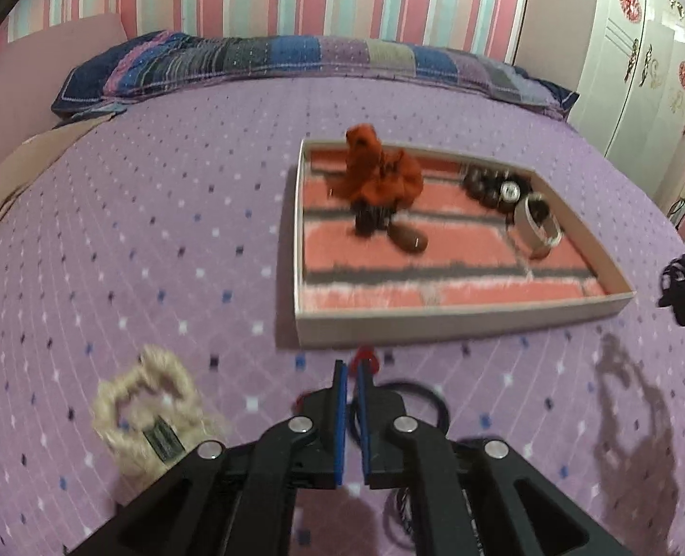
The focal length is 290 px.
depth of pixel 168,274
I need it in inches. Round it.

It's 8 inches away.

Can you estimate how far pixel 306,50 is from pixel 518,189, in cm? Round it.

roughly 86 centimeters

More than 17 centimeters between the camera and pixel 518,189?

yes

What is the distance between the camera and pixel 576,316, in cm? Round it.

19 centimeters.

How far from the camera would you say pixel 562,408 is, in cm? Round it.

Maybe 15 centimeters.

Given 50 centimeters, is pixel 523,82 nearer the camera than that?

no

